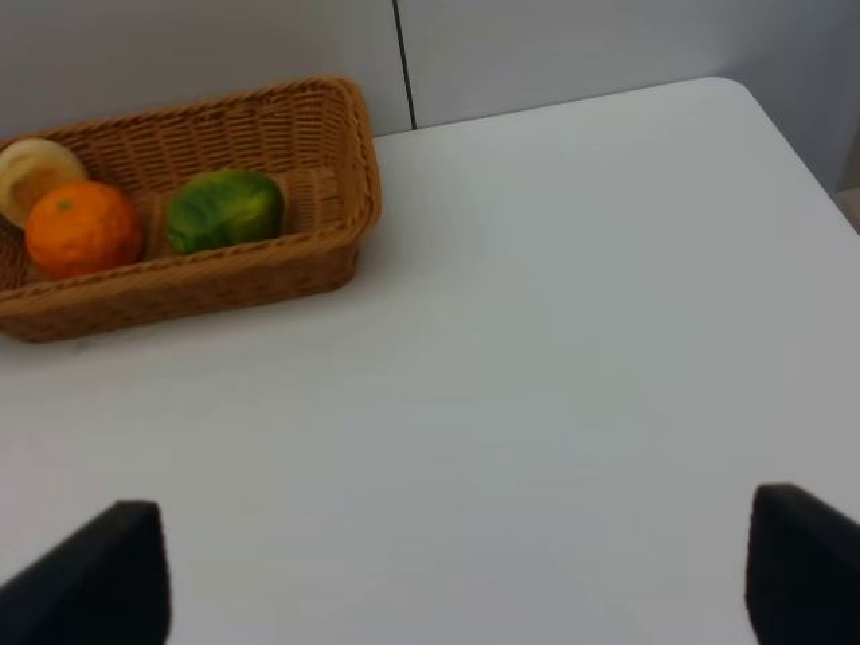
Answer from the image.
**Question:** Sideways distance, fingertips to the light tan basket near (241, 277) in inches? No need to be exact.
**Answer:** left by 5in

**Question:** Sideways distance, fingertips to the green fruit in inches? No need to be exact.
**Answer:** left by 5in

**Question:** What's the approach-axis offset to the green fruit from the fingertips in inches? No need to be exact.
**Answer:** 17in

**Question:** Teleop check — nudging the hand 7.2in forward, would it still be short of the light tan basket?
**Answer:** yes

